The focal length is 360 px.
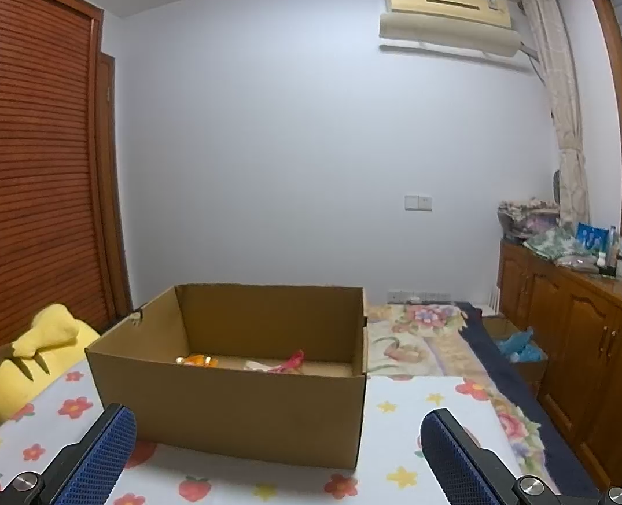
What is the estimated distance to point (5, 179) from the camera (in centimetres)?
73.6

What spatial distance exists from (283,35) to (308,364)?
2.103 metres

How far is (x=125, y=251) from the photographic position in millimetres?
2286

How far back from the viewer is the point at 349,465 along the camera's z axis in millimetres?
316

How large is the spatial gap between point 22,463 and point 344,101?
2.177 metres

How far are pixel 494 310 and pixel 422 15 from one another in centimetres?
187.6

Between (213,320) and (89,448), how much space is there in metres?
0.493

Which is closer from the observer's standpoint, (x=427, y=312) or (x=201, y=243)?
(x=427, y=312)

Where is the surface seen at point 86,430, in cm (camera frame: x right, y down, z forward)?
(-29.1, 22.3, 35.2)

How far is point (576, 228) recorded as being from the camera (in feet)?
5.260

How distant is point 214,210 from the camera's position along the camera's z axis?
2.199m

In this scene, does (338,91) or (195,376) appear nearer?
(195,376)

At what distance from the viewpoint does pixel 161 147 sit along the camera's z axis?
2127 mm

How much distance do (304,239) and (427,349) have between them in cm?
120.7

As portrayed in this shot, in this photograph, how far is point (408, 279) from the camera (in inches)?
87.60

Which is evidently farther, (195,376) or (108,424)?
(195,376)

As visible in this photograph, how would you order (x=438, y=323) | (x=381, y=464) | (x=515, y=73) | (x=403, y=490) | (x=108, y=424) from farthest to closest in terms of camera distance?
(x=515, y=73) > (x=438, y=323) > (x=381, y=464) > (x=403, y=490) > (x=108, y=424)

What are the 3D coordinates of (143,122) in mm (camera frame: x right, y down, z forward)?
(-1083, -908, 2095)

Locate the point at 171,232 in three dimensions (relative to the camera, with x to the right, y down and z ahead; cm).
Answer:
(-91.9, -15.3, 224.4)

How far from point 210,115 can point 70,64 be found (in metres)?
1.139

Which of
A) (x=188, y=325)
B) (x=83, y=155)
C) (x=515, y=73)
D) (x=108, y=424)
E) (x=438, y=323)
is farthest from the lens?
(x=515, y=73)

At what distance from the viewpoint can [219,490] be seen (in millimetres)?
286

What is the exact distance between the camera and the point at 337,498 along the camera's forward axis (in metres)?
0.279
